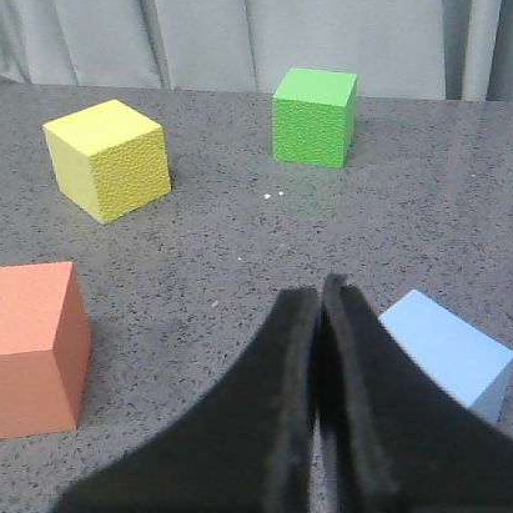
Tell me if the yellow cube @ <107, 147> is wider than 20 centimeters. No.
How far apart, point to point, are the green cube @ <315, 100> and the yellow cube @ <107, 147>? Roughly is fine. 16 centimeters.
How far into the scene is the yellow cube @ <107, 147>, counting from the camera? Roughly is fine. 43 centimeters.
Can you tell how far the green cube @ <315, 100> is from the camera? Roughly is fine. 49 centimeters.
